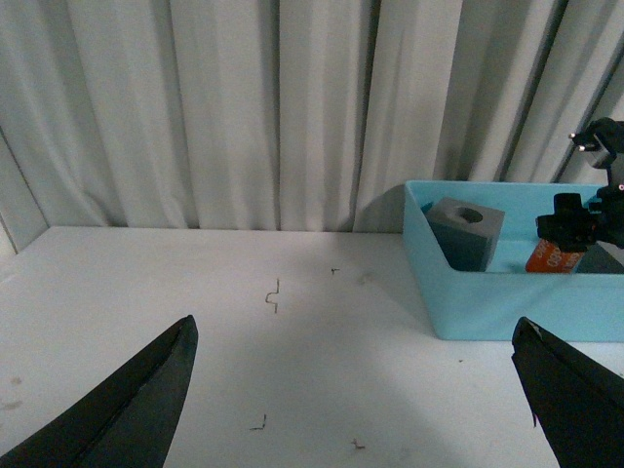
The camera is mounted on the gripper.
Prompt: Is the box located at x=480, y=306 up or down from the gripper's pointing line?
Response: In the gripper's frame, the vertical direction toward the box located at x=480, y=306 is down.

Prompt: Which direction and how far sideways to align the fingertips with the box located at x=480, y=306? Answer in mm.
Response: The off-center distance of the box located at x=480, y=306 from the gripper centerline is 171 millimeters to the right.

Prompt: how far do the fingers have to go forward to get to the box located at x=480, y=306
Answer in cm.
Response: The forward offset of the box located at x=480, y=306 from the gripper's fingertips along the tool axis is 24.5 centimeters.

